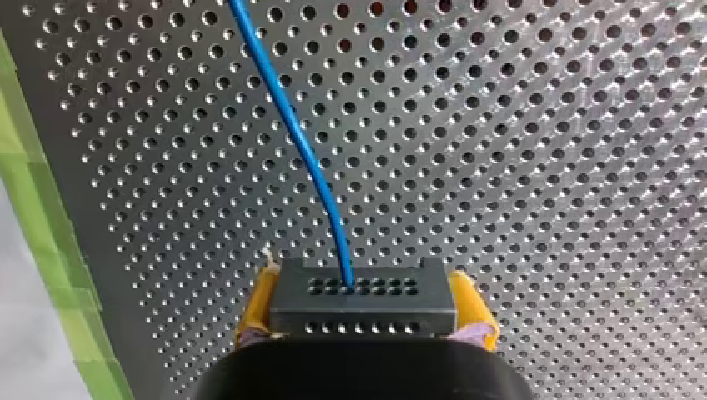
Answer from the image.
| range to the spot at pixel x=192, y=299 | 43.5 cm |
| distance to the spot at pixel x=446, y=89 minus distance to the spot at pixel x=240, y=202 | -5.4 cm |
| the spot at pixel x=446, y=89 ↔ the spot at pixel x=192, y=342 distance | 32.1 cm |
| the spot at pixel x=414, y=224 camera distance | 38.3 cm |
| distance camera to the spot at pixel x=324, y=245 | 39.7 cm |
